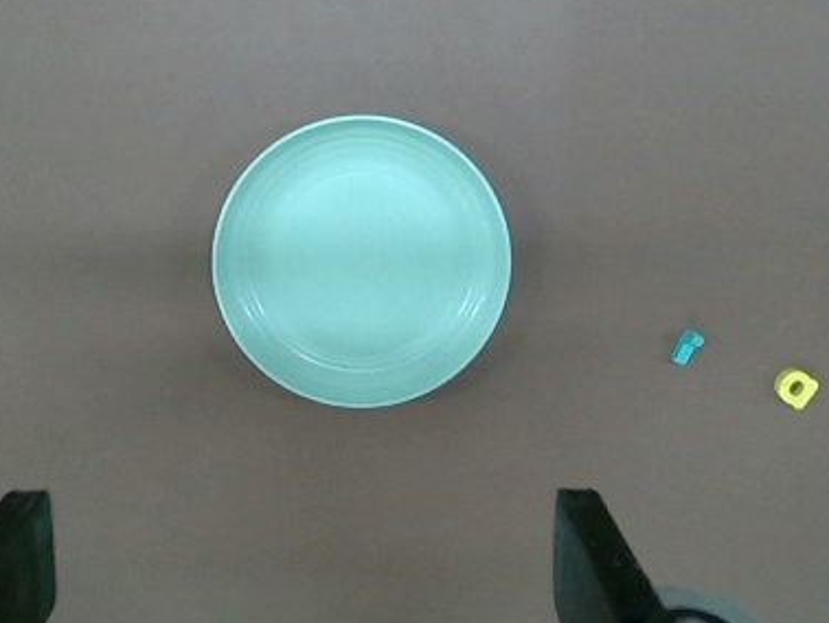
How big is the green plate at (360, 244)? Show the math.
Physical size ≈ 19.7 cm
Edge pixels: (213, 262), (509, 262)
Apparent size = 509 − 213 = 296 px
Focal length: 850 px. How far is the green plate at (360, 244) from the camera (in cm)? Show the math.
Depth = focal length × physical size / apparent size = 850 × 19.7 / 296 = 56.6 cm
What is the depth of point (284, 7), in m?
0.568
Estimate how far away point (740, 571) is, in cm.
62.6
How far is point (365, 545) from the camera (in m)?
0.619
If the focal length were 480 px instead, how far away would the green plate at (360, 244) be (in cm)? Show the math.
Depth = focal length × physical size / apparent size = 480 × 19.7 / 296 = 31.9 cm
